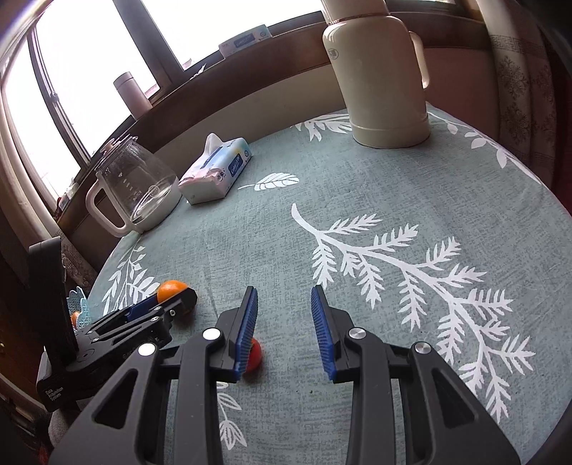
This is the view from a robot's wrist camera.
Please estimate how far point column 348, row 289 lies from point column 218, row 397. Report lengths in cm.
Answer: Around 13.1 cm.
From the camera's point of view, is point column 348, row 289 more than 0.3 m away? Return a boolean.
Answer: False
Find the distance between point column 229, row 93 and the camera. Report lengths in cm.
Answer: The camera is 43.9 cm from point column 229, row 93.
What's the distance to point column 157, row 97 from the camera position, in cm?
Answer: The depth is 49.7 cm.
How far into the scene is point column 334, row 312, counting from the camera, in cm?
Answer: 9.5 cm, roughly.
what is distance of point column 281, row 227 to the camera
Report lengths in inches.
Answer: Estimated at 8.9 in.
